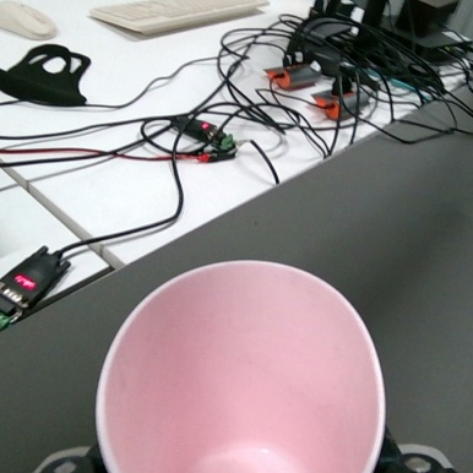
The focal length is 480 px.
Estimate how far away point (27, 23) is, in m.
0.749
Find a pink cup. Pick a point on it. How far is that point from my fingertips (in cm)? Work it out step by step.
Where the fingertips would meet: at (251, 437), depth ≈ 16.4 cm
Pink cup: at (243, 400), depth ≈ 16.1 cm
Ahead = object depth - fingertip depth = 16.1 - 16.4 = -0.3 cm
Right of the fingertips ≈ -0.2 cm
Down from the fingertips ≈ -1.4 cm
Total distance = √(ahead² + right² + down²) = √((-0.3)² + (-0.2)² + (-1.4)²) = 1.4 cm
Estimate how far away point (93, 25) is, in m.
0.856
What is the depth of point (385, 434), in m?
0.129
